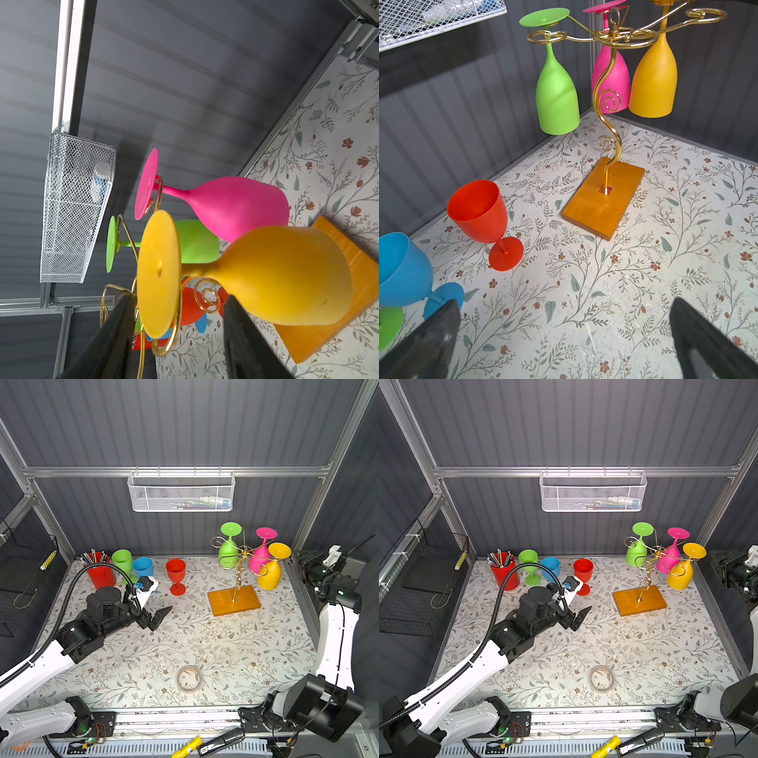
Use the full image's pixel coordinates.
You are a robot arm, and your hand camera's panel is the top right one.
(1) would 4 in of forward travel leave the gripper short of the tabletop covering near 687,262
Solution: yep
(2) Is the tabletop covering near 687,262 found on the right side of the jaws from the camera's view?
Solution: yep
